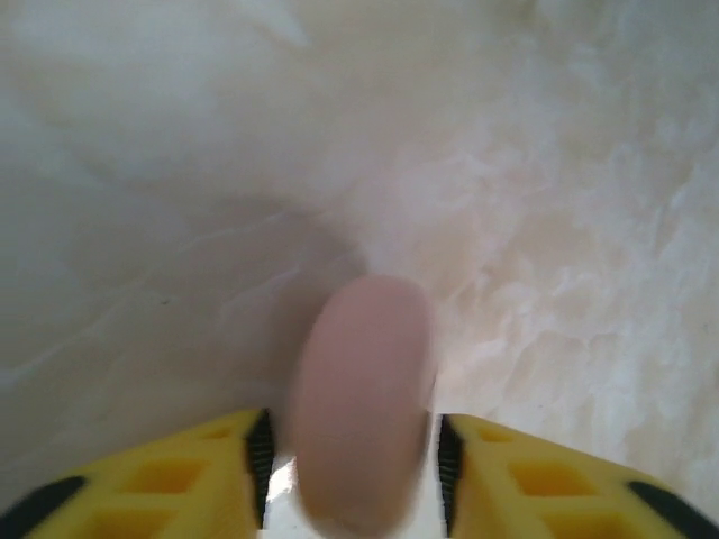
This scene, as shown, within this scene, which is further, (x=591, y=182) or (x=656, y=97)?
(x=656, y=97)

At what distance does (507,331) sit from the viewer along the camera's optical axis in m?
0.136

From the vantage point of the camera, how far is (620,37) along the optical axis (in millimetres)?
162

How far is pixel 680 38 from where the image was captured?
186 millimetres

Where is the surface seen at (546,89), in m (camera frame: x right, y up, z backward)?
(0.063, 0.059, -0.141)

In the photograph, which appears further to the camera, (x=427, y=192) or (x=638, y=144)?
(x=638, y=144)

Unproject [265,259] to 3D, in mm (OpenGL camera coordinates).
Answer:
(-18, 3, -94)

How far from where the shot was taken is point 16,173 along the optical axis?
71 mm

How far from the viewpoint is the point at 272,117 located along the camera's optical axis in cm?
9.3

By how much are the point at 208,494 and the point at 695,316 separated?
23.4 cm

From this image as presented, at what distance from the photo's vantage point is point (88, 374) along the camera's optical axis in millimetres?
78

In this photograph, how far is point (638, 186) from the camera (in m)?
0.174

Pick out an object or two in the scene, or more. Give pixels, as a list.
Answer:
- pink round charging case (362, 404)

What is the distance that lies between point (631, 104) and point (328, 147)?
0.448 ft

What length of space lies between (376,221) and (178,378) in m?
0.057

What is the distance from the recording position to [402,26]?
0.110m

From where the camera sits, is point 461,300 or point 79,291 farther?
point 461,300

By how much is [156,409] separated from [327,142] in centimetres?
6.6
